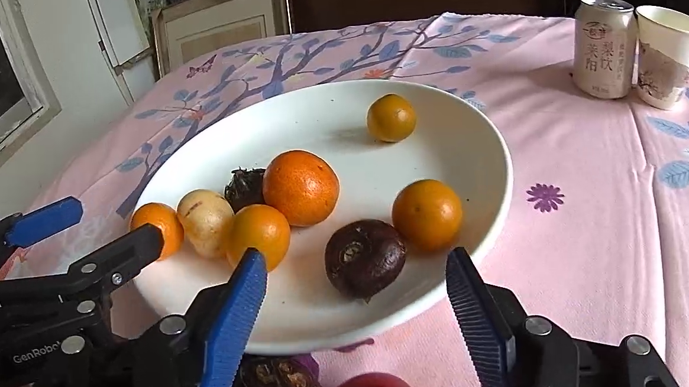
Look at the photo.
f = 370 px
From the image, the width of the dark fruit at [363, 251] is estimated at 4.0 cm.
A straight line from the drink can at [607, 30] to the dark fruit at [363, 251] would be 27.6 cm long.
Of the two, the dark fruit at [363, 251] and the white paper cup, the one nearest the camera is the dark fruit.
